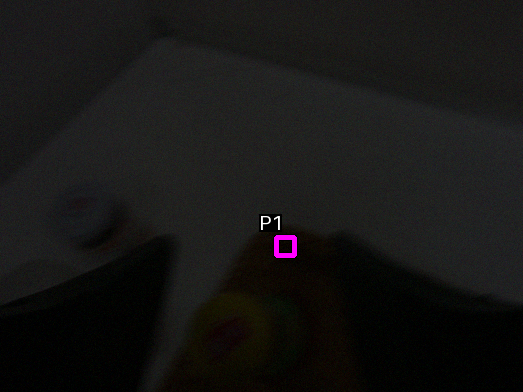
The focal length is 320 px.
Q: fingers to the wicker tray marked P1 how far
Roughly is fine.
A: 6in
